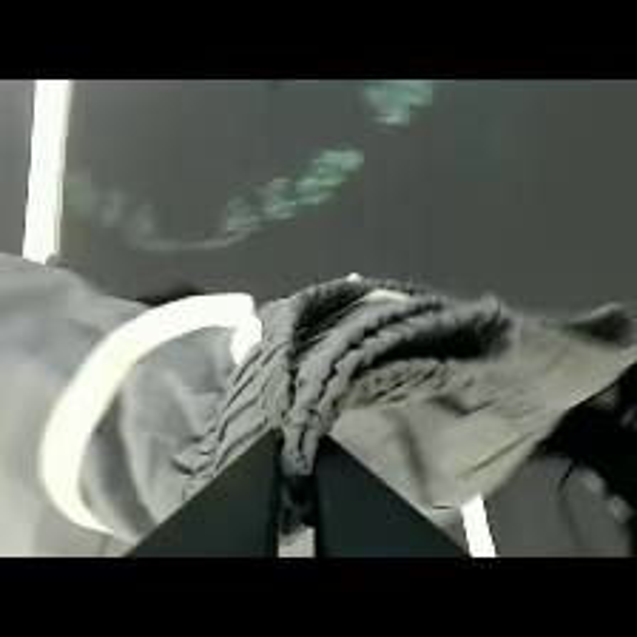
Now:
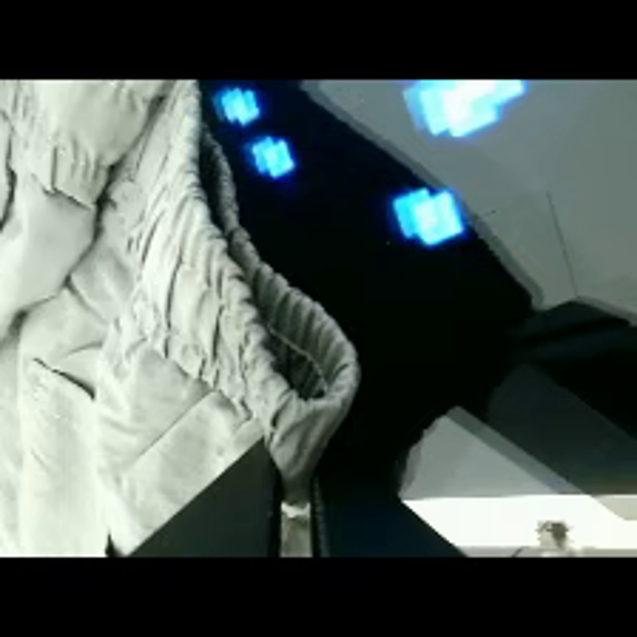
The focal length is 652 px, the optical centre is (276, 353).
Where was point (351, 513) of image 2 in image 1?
on the gripper
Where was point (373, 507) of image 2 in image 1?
on the gripper
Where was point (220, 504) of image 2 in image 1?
on the gripper
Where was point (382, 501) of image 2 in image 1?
on the gripper
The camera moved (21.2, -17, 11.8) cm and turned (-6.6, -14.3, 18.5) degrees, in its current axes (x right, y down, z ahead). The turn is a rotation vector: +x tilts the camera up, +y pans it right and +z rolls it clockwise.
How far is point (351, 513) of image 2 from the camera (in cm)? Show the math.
Match in image 1: it moves with the camera, so can't triangulate
Estimated depth: about 11.7 cm
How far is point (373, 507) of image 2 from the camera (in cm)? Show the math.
Match in image 1: it moves with the camera, so can't triangulate
Estimated depth: about 11.9 cm
